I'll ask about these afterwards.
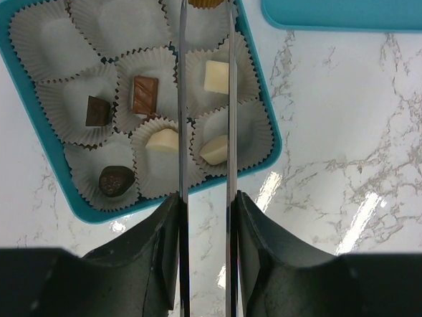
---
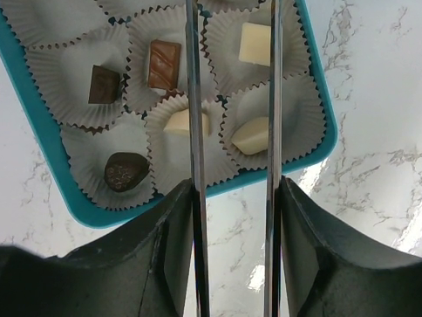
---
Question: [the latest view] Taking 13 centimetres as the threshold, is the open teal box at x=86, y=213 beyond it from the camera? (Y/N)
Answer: Y

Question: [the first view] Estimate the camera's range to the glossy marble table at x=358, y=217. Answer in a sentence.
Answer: The distance from the camera to the glossy marble table at x=358, y=217 comes out to 30.3 centimetres.

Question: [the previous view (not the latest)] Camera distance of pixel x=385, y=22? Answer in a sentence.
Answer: Pixel x=385, y=22 has a depth from the camera of 26.8 centimetres.

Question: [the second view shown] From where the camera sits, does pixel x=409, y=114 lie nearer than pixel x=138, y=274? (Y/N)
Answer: N

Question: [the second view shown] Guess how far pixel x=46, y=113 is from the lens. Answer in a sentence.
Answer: Pixel x=46, y=113 appears at a camera distance of 24.2 centimetres.

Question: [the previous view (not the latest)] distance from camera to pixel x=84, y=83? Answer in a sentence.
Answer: The range from the camera to pixel x=84, y=83 is 25.6 centimetres.

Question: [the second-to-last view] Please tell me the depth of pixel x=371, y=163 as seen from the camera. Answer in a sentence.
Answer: Along the camera's viewing axis, pixel x=371, y=163 is 29.3 centimetres out.

